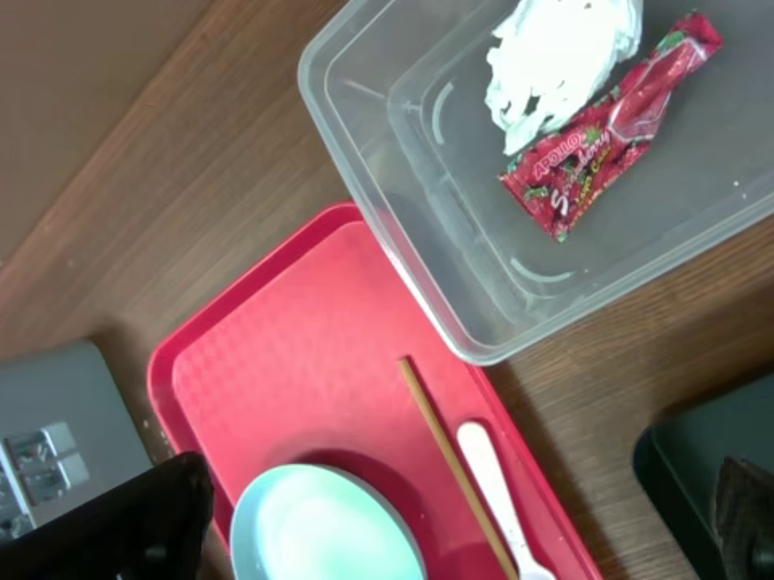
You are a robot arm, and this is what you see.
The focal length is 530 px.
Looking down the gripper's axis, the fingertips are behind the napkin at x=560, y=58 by 23.8 centimeters.
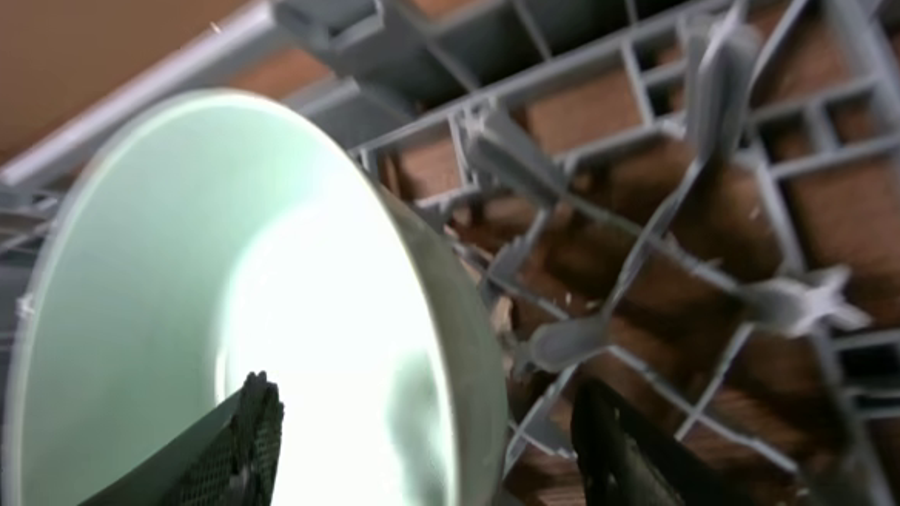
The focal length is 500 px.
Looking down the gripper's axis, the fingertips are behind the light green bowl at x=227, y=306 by 5.4 centimeters.
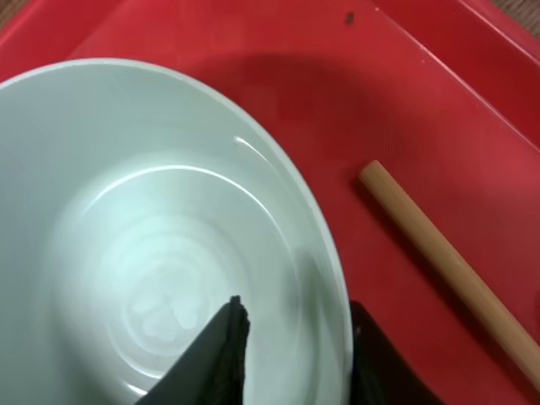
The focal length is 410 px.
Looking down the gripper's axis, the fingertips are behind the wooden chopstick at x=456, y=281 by 1.6 centimeters.
